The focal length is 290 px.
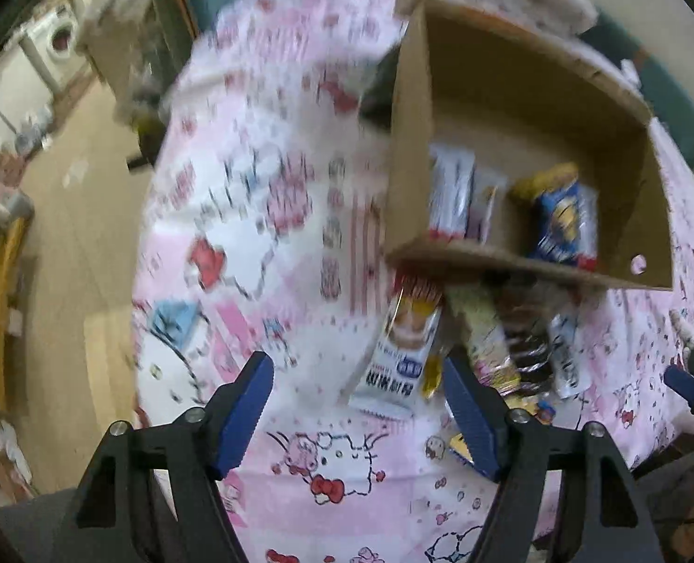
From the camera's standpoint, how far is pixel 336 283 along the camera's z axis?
203 mm

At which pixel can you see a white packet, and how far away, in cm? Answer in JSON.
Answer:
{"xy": [399, 356], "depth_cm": 18.0}

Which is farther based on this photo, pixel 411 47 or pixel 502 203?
pixel 502 203

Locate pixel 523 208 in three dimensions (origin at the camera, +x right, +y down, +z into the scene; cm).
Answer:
(16.3, -6.8, 22.4)

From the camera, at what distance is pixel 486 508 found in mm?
154

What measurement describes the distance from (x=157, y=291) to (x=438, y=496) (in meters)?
0.268

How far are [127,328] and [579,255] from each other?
0.766 metres

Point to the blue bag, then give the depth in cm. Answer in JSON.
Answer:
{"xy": [562, 221], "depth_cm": 18.9}

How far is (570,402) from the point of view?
0.619 feet

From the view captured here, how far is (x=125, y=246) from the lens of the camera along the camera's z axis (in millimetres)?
680

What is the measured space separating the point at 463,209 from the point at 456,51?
0.452 feet

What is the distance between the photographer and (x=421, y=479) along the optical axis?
0.163 m

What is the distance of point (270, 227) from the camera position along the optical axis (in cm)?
21.2

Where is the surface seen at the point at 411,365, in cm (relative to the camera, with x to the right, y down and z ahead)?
(4.2, 5.5, 18.0)

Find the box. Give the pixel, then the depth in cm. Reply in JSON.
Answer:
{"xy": [518, 95], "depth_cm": 19.6}

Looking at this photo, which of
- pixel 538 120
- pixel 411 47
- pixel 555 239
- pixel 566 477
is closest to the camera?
pixel 566 477

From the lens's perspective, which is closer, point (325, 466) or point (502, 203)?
point (325, 466)

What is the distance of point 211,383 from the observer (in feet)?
0.583

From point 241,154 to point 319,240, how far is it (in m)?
0.117

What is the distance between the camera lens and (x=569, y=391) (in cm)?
15.7
